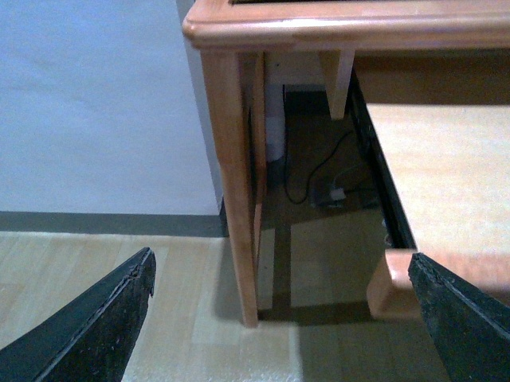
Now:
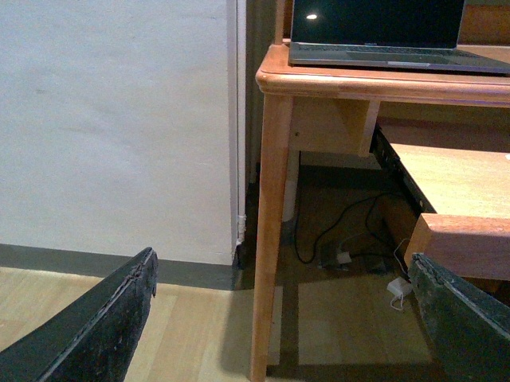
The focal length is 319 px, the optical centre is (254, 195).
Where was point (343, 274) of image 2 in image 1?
[338, 211]
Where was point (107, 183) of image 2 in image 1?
[69, 144]
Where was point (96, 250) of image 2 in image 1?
[79, 210]
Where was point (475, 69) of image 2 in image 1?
out of view
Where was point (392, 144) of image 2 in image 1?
[371, 107]
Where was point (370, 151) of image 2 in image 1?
[346, 112]
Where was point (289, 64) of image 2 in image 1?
[230, 2]
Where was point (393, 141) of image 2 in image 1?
[373, 100]
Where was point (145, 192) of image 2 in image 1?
[113, 150]
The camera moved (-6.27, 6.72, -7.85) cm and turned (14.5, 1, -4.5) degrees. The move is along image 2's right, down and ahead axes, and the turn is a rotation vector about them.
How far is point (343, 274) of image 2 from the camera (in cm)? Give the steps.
In image 1: (338, 211)
Lens distortion: small
Corrected for the turn = (338, 211) rotated by (-14.5, -1, 4.5) degrees = (331, 301)
Disparity in y = 301 - 274 = 27 px
Pixels from centre = 301 - 195 = 106 px
Depth = (focal length * move down - pixels from centre * move ahead) / disparity = (319 * 6.72 - 106 * (-7.85)) / 27 = (2143.68 - (-832.1)) / 27 = 2975.78 / 27 = 110.2 cm
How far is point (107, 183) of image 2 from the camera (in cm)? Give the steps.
In image 1: (69, 144)
Lens distortion: small
Corrected for the turn = (69, 144) rotated by (-14.5, -1, 4.5) degrees = (66, 211)
Disparity in x = 66 - 107 = -41 px
Pixels from centre = 66 - 254 = -188 px
Depth = (focal length * move right - pixels from centre * move ahead) / disparity = (319 * (-6.27) - (-188) * (-7.85)) / (-41) = (-2000.13 - 1475.8) / (-41) = -3475.93 / (-41) = 84.8 cm
